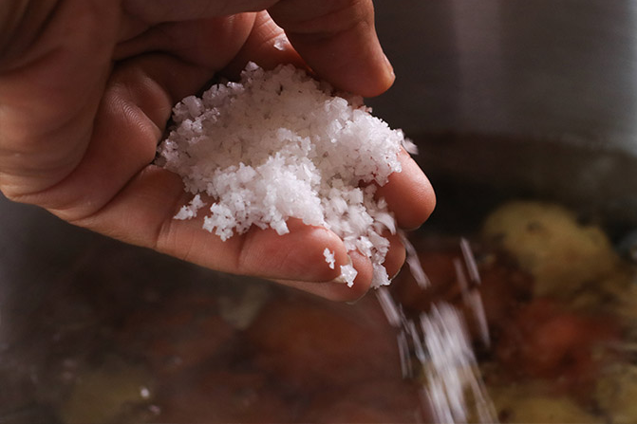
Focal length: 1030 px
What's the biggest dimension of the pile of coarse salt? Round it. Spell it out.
three inches
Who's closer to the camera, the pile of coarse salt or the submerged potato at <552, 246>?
the pile of coarse salt
